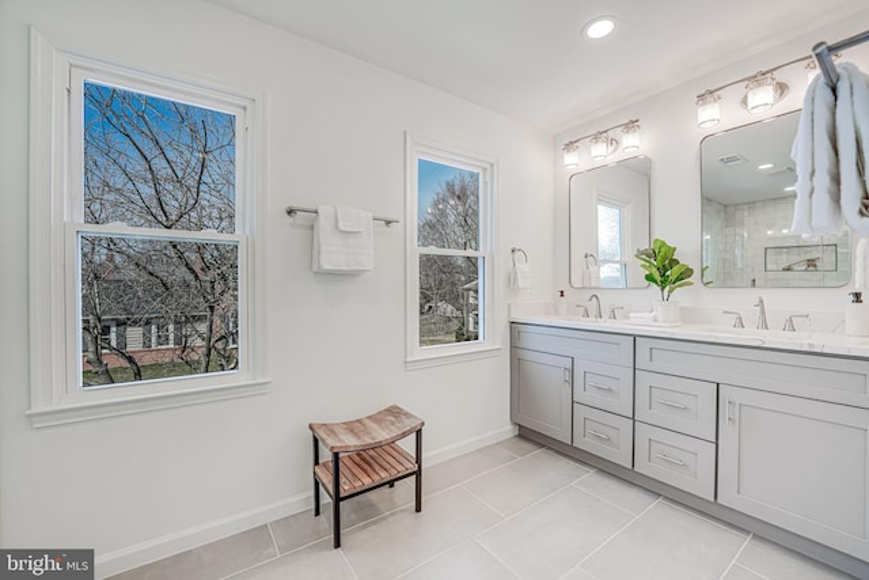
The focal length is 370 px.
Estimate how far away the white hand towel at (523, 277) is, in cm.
284.8
